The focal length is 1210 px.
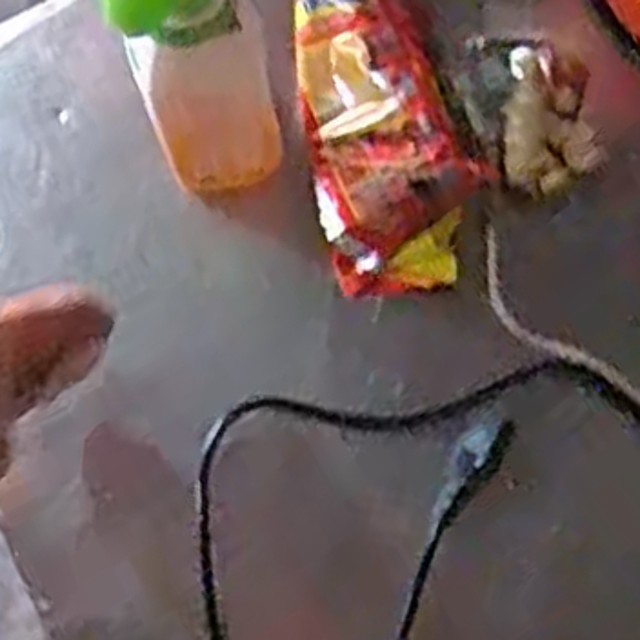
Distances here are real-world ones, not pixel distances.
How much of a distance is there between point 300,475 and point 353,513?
34mm

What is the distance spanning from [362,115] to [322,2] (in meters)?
0.07

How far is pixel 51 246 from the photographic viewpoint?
698 millimetres

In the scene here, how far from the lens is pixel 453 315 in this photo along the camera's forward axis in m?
0.65

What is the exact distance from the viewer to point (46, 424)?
2.207 feet

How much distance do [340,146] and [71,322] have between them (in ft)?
0.63

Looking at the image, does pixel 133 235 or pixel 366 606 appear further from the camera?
pixel 133 235

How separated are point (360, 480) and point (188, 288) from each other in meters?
0.14

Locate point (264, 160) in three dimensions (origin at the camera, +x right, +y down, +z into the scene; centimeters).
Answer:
(-3.1, -8.8, 66.2)

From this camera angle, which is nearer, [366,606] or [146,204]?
[366,606]

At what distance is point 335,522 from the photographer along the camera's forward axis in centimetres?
63.8

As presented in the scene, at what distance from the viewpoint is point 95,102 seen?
69.8cm

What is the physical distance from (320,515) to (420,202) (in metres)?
0.17

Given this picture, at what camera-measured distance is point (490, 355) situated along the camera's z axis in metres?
0.64

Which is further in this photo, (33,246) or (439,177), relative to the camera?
(33,246)

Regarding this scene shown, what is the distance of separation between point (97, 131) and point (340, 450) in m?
0.23

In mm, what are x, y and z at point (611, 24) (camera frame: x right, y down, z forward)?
(178, -180, 721)

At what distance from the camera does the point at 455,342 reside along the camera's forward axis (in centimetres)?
65.0

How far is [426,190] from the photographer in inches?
25.09

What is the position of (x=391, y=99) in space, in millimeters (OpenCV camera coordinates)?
(39, -120, 650)

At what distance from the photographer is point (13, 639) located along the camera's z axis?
1.37 m
